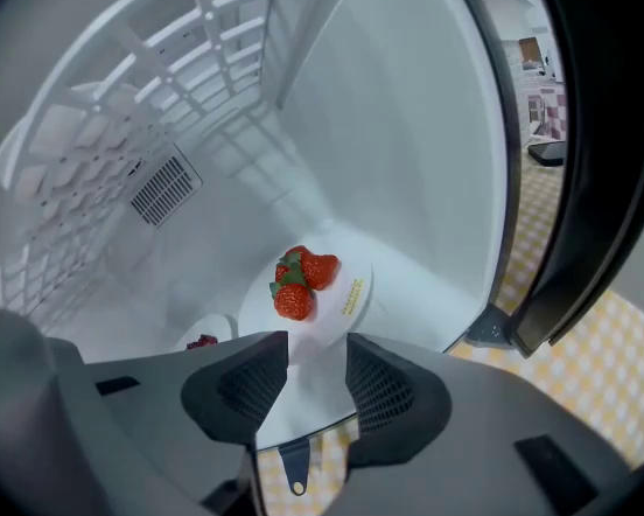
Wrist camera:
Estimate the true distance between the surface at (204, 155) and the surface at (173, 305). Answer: 20.7 centimeters
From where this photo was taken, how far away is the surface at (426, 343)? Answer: 8.9 centimeters
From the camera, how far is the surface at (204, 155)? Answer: 14.8 centimeters
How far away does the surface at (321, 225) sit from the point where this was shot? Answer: 21.2 centimeters
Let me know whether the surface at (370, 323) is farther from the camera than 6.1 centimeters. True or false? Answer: true
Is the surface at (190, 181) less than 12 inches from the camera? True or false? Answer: true
